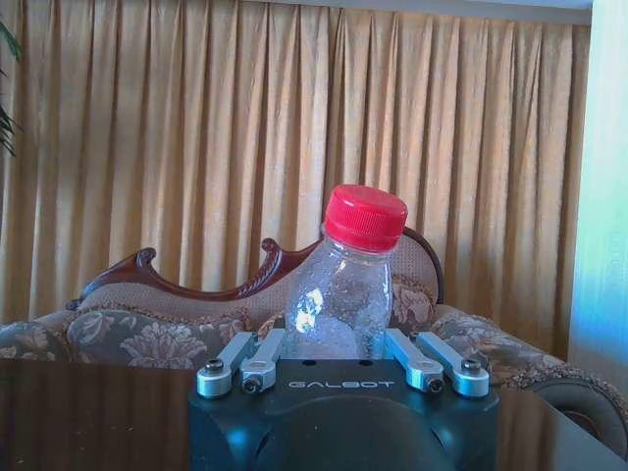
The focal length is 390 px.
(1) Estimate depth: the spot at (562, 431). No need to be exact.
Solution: The depth is 0.47 m.
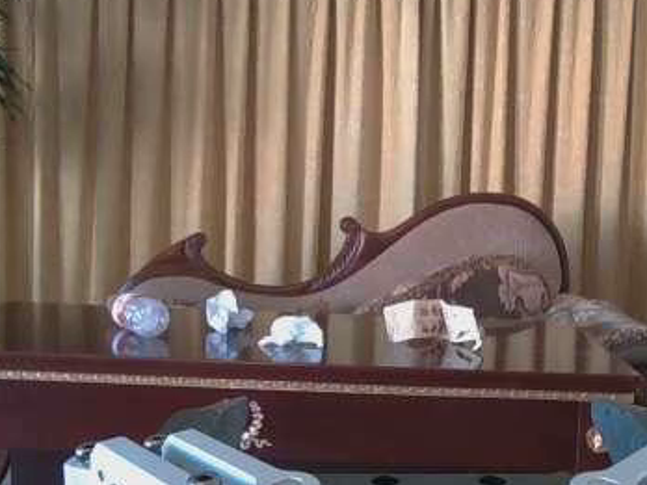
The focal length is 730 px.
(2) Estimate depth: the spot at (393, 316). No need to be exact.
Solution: The depth is 1.25 m.
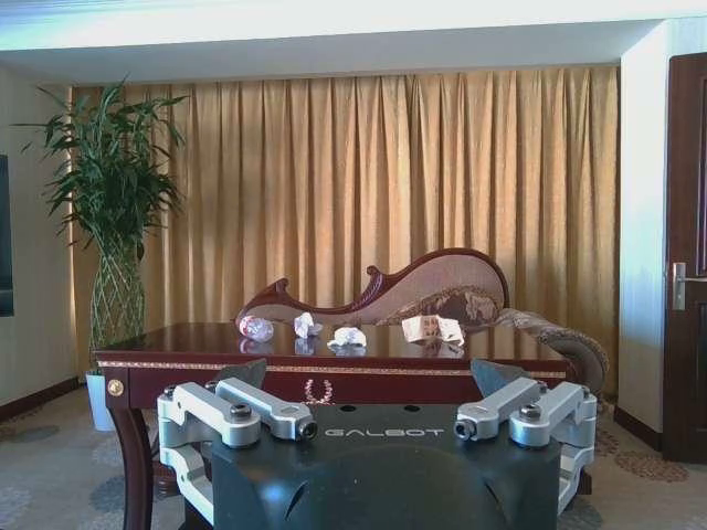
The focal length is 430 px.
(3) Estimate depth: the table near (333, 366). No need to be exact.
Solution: The depth is 1.06 m.
